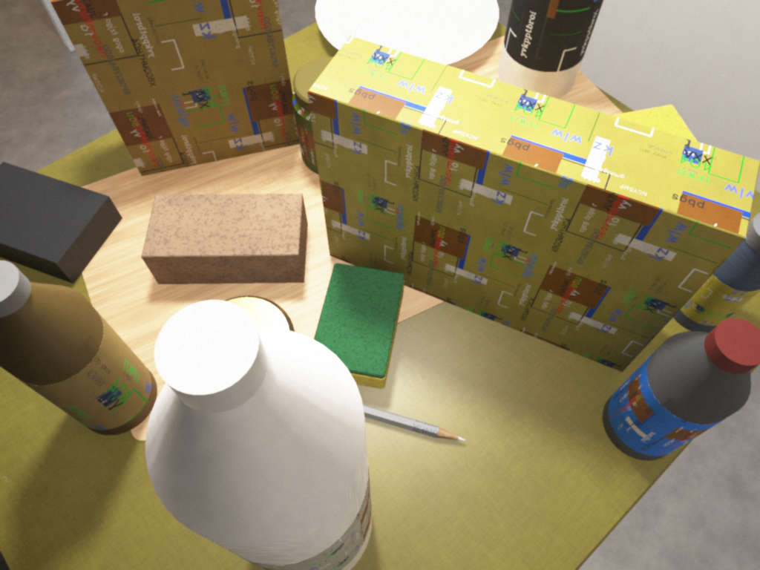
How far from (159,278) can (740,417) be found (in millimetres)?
1207

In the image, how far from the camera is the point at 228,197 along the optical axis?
0.533m

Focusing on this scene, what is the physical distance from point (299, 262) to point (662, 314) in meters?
0.287

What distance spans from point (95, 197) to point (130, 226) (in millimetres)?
42

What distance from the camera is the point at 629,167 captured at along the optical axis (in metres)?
0.354

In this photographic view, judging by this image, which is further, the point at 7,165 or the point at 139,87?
the point at 7,165

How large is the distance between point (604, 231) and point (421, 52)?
1.358 feet

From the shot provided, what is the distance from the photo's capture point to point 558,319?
0.475m

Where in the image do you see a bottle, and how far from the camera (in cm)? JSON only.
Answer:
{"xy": [71, 355], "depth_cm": 36.6}

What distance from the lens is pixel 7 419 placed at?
1.572 feet

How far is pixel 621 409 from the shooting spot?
17.33 inches

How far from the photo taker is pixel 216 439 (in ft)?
0.621

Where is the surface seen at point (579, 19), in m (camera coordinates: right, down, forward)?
(0.193, -0.257, 0.575)

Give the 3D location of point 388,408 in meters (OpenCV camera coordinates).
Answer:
(0.007, 0.101, 0.484)

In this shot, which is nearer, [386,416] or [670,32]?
[386,416]

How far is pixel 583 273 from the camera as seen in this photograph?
0.414m

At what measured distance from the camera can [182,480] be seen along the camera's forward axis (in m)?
0.208
